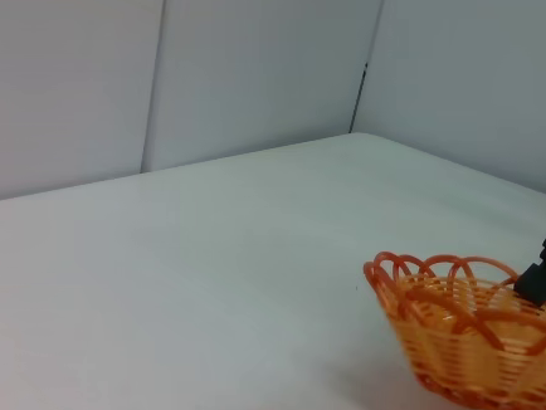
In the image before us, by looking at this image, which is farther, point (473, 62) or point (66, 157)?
point (473, 62)

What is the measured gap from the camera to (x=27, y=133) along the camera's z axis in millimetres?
502

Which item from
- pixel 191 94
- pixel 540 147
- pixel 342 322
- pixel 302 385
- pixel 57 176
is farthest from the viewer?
pixel 540 147

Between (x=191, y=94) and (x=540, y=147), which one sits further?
(x=540, y=147)

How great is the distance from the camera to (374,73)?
0.88 meters

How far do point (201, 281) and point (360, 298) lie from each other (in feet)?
0.33

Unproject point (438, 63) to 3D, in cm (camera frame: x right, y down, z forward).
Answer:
(18.0, -15.4, 83.7)

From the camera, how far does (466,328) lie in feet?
1.01

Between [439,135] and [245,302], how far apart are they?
0.48 metres

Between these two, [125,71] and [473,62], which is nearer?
[125,71]

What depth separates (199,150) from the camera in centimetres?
66.1

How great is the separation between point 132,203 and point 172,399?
0.23 m

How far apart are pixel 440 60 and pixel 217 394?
0.58m

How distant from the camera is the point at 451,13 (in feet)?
2.69

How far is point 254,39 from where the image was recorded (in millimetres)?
670

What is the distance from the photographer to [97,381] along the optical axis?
13.45 inches

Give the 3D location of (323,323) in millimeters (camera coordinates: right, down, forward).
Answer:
(29, 68, 435)

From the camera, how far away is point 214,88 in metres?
0.65

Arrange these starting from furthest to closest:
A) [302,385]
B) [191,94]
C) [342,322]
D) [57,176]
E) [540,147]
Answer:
[540,147], [191,94], [57,176], [342,322], [302,385]

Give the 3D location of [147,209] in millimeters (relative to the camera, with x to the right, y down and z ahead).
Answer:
(-87, 3, 542)

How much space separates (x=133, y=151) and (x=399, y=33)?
38.8 centimetres

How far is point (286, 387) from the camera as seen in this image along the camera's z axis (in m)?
0.36

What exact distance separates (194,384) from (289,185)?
328 millimetres
